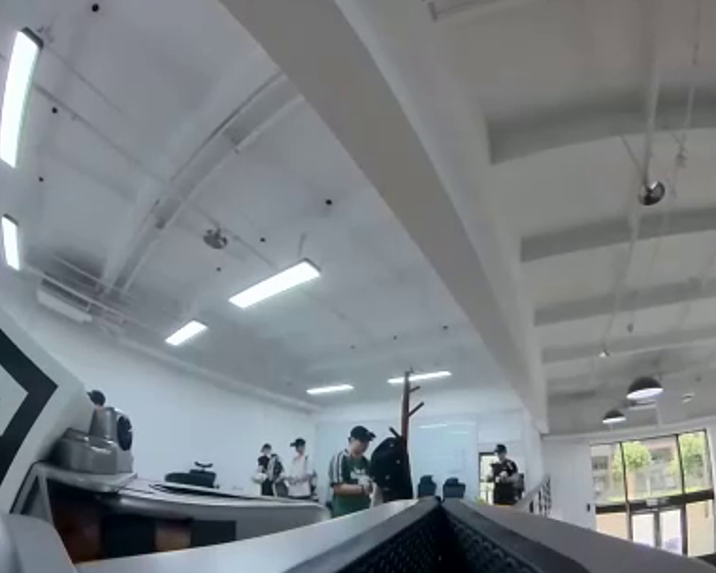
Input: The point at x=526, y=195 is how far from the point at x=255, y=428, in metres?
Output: Looks like 6.09 m.
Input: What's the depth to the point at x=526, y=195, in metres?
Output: The camera is 2.43 m from the point at x=526, y=195.
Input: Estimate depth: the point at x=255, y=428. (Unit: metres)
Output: Estimated at 5.41 m.
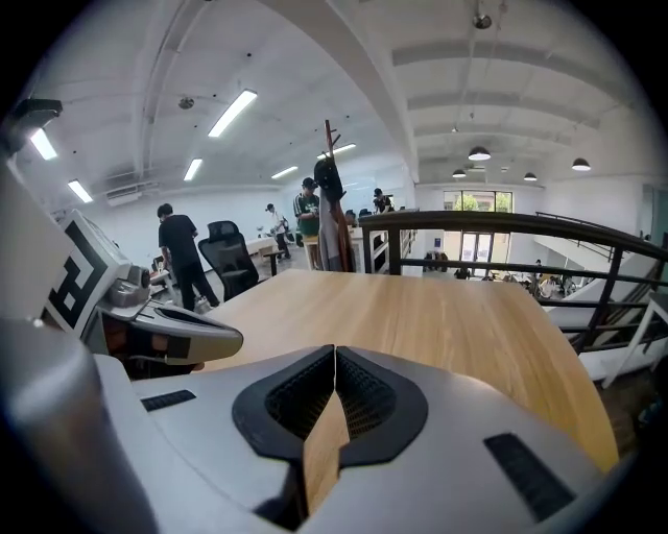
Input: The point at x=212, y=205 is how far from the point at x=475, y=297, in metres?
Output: Looks like 6.10 m.
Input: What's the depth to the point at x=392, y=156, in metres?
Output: The camera is 4.06 m from the point at x=392, y=156.
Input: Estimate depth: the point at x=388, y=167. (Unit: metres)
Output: Estimated at 4.33 m.
